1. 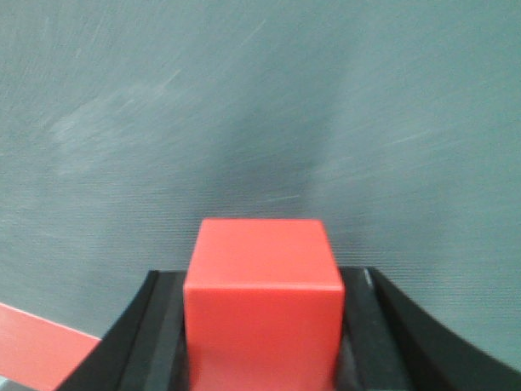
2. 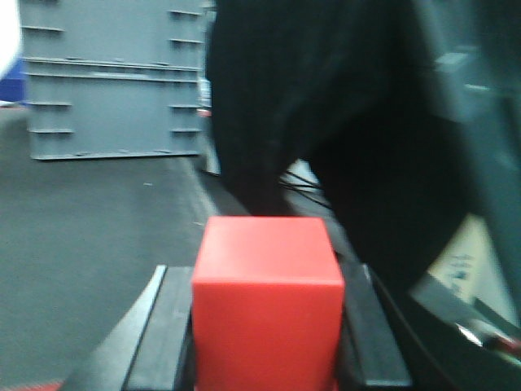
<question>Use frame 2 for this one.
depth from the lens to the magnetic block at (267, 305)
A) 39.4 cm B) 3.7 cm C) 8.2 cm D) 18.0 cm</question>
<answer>C) 8.2 cm</answer>
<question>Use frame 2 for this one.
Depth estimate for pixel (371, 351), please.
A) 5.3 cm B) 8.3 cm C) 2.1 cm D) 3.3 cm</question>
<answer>B) 8.3 cm</answer>
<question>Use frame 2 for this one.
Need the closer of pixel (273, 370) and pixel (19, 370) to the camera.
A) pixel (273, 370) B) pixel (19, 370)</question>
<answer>A) pixel (273, 370)</answer>
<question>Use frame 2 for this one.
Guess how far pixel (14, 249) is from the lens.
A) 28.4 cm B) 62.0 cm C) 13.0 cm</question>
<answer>B) 62.0 cm</answer>
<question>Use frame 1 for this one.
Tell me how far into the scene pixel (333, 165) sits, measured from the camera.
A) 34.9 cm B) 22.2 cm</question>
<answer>B) 22.2 cm</answer>
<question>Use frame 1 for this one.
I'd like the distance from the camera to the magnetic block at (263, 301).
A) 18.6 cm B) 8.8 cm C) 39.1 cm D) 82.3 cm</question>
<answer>B) 8.8 cm</answer>
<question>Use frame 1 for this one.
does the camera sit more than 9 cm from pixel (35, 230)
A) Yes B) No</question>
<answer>A) Yes</answer>
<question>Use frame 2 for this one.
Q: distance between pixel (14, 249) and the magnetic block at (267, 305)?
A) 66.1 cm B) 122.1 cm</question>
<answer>A) 66.1 cm</answer>
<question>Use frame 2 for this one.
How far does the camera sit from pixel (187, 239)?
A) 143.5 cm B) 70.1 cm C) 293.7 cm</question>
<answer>B) 70.1 cm</answer>
